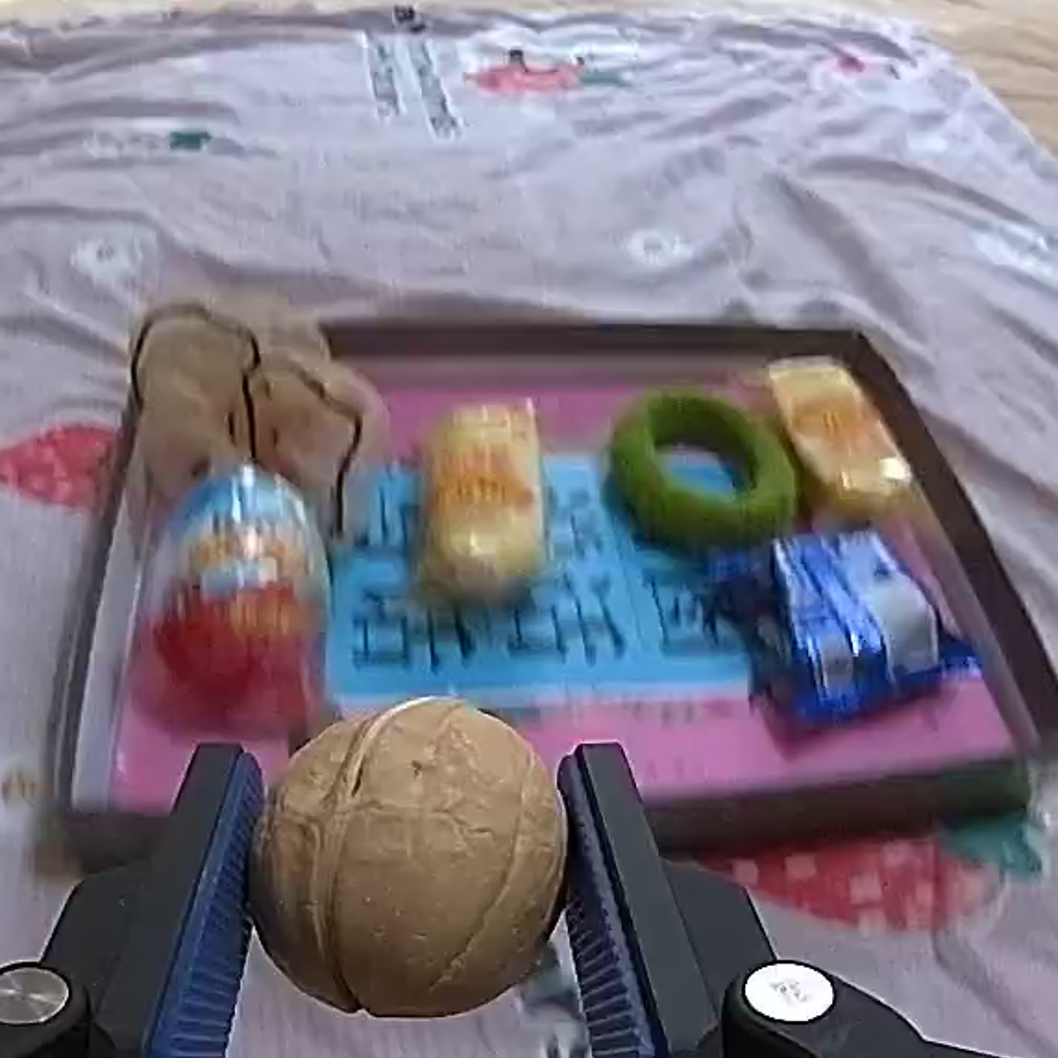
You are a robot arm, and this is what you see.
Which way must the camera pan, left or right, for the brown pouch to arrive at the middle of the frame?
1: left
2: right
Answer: 1
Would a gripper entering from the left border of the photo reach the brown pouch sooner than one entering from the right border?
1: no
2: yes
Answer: 2
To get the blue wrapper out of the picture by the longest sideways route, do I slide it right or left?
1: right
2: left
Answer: 2
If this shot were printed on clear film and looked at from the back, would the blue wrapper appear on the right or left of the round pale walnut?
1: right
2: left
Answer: 2
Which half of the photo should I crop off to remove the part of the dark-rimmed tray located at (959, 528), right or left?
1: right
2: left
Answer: 1
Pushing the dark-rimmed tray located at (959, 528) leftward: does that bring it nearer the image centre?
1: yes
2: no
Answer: 1
